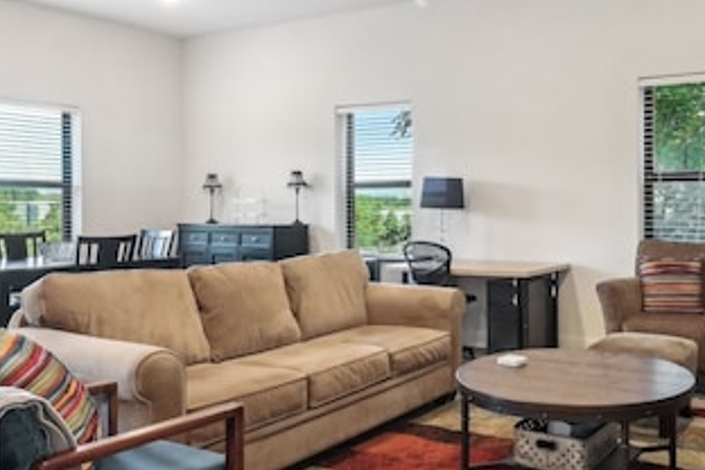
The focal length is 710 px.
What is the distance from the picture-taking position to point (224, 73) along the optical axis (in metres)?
7.53

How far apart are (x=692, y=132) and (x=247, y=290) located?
320cm

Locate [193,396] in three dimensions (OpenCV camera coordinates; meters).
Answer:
(-0.57, 0.61, 2.85)

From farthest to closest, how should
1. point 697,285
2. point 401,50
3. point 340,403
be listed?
point 401,50 → point 697,285 → point 340,403

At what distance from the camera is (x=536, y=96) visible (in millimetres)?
5344

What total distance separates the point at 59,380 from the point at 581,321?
13.2 feet

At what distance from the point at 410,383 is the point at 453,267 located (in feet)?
5.01

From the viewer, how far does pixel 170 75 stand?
7.81 meters

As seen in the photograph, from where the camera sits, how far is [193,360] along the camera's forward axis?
11.0 ft

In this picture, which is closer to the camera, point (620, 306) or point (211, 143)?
point (620, 306)

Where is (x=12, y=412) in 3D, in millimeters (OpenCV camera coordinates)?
(-655, 353, 1581)

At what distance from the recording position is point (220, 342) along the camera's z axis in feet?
11.5

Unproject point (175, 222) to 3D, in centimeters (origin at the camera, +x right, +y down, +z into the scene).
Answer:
(-177, -13, 793)

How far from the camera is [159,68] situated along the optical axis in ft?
25.3

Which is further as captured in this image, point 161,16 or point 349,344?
point 161,16

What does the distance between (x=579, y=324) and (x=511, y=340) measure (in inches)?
27.8

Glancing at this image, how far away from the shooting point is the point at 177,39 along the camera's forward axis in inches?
309

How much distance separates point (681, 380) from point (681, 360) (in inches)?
30.9

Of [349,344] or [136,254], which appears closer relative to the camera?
[349,344]

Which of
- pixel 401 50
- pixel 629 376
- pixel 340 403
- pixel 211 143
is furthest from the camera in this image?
pixel 211 143

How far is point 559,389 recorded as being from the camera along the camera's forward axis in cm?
260

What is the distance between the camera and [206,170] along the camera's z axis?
775cm

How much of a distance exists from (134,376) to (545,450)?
152 cm
